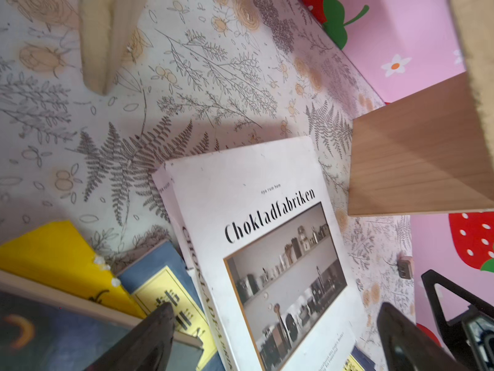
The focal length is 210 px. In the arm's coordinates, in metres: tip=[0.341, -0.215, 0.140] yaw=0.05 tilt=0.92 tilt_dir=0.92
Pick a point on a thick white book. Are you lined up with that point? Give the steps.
Thick white book: pixel (247, 197)
Spot straight below the gripper: (198, 283)
Error right in the image ≈ 0.039 m
Error up in the image ≈ 0.066 m
Image right, in the arm's axes = (cos(yaw), sin(yaw)) = (cos(0.05), sin(0.05)) = (0.999, 0.050)
Image up, in the arm's axes = (-sin(yaw), cos(yaw)) = (-0.050, 0.999)
Move = error right × image right + error up × image up = 0.039 × (0.999, 0.050) + 0.066 × (-0.050, 0.999) = (0.036, 0.068) m
Target = tip + move = (0.341, -0.215) + (0.036, 0.068) = (0.377, -0.147) m
Distance to move = √(0.036² + 0.068²) = 0.077 m
Lined up (within 0.02 m)? 0.077 ≥ 0.02, so no
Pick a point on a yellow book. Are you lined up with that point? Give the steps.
Yellow book: pixel (50, 257)
Spot straight below the gripper: (198, 283)
Error right in the image ≈ -0.084 m
Error up in the image ≈ 0.022 m
Image right, in the arm's axes = (cos(yaw), sin(yaw)) = (cos(0.05), sin(0.05)) = (0.999, 0.050)
Image up, in the arm's axes = (-sin(yaw), cos(yaw)) = (-0.050, 0.999)
Move = error right × image right + error up × image up = -0.084 × (0.999, 0.050) + 0.022 × (-0.050, 0.999) = (-0.085, 0.018) m
Target = tip + move = (0.341, -0.215) + (-0.085, 0.018) = (0.256, -0.197) m
Distance to move = √((-0.085)² + 0.018²) = 0.087 m
Lined up (within 0.02 m)? 0.087 ≥ 0.02, so no
